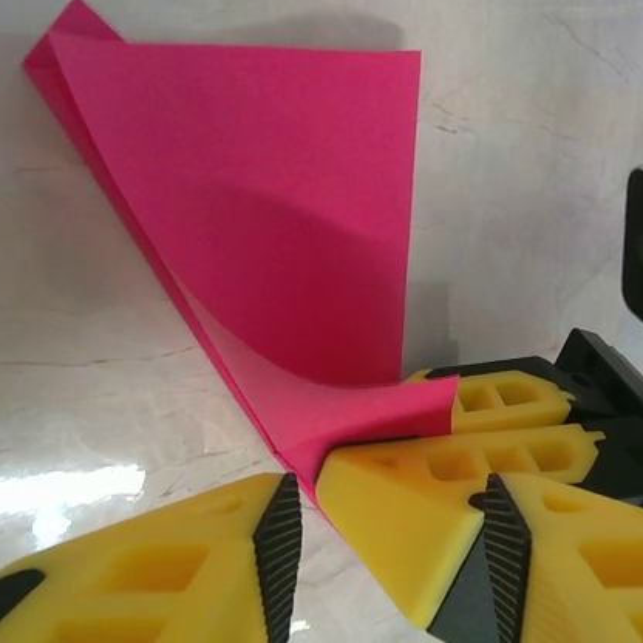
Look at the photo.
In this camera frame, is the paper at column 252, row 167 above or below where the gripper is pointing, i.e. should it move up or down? Up
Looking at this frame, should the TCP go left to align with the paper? Yep
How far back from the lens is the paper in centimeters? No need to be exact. About 12 cm
